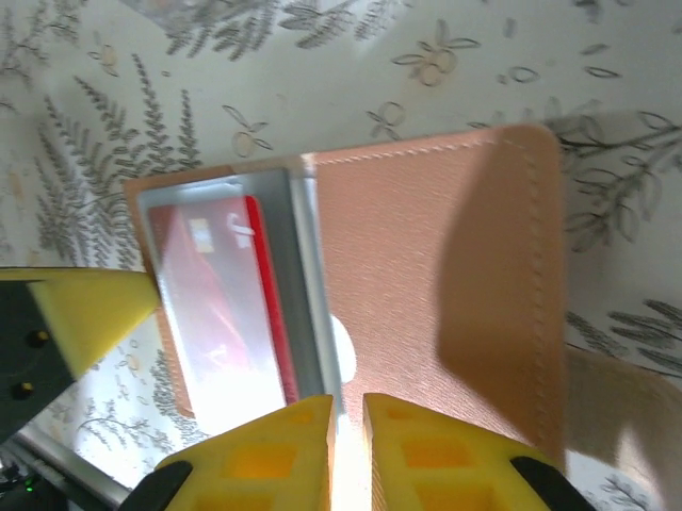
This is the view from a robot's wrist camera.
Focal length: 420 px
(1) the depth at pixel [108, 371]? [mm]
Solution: The depth is 232 mm.
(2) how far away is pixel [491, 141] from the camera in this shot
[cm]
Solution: The depth is 8.9 cm.
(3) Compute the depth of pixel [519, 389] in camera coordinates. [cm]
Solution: Pixel [519, 389] sits about 9.7 cm away.
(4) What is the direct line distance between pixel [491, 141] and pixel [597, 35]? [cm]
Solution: 2.6 cm
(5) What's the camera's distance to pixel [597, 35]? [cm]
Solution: Depth: 7.7 cm.
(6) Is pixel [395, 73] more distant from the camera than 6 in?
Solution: Nope.
